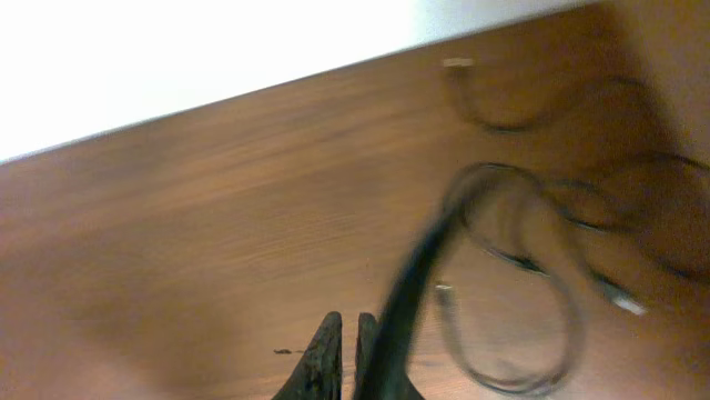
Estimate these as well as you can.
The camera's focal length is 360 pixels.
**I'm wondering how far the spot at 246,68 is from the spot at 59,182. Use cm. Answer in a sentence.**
Between the spot at 59,182 and the spot at 246,68, the distance is 33.7 centimeters.

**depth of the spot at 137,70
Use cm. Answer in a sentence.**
The range from the camera to the spot at 137,70 is 45.1 centimeters.

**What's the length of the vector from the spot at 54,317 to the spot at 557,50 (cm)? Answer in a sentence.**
The 3D distance between the spot at 54,317 and the spot at 557,50 comes to 79.3 centimeters.

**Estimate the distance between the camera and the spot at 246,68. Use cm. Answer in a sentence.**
The camera sees the spot at 246,68 at a depth of 49.7 centimeters.

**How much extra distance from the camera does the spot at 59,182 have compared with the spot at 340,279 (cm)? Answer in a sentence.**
How much farther the spot at 59,182 is than the spot at 340,279 from the camera: 7.7 centimeters.

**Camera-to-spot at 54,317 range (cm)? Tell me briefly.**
The camera depth at the spot at 54,317 is 48.7 centimeters.

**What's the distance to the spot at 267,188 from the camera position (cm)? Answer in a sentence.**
In camera coordinates, the spot at 267,188 has a depth of 50.2 centimeters.

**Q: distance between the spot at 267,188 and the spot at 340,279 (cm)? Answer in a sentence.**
The segment joining the spot at 267,188 and the spot at 340,279 has a length of 16.1 centimeters.

